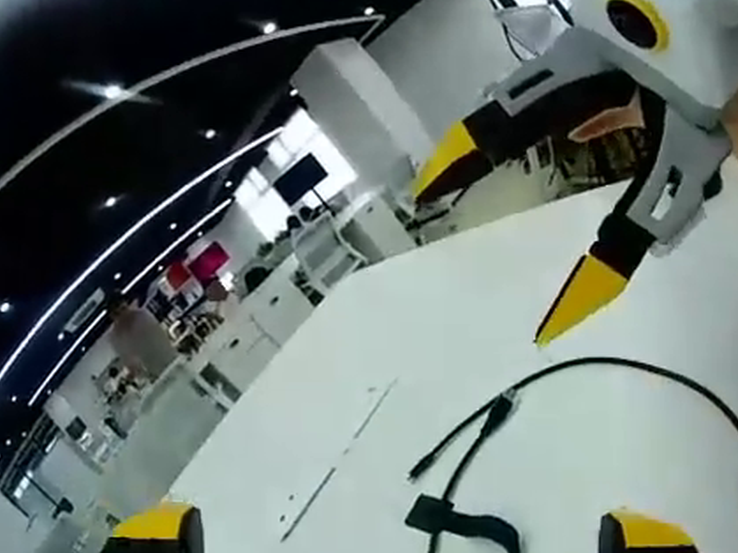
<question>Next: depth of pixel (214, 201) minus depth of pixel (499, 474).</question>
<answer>It's 5.89 m farther away.</answer>
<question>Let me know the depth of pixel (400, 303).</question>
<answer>Approximately 0.89 m.</answer>
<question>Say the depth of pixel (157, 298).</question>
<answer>Somewhere near 4.72 m.</answer>
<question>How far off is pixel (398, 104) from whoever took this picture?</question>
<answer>Roughly 4.21 m.</answer>
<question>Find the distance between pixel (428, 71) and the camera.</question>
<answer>Approximately 4.42 m.</answer>
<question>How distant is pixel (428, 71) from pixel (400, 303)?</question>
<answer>roughly 4.59 m</answer>
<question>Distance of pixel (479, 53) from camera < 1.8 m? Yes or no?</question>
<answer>no</answer>
